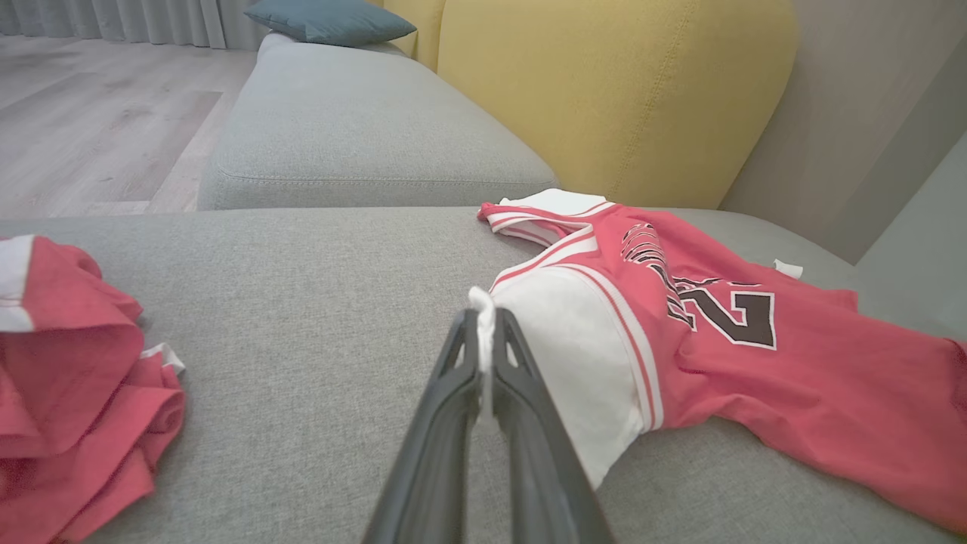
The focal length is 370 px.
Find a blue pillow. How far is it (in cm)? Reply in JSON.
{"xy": [350, 23], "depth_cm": 130.7}
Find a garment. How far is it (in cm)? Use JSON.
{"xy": [680, 337], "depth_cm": 22.0}
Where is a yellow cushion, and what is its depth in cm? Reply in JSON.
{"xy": [632, 85], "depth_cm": 55.0}
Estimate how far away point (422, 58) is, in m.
1.493
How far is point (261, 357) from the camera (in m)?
0.194
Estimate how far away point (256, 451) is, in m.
0.157
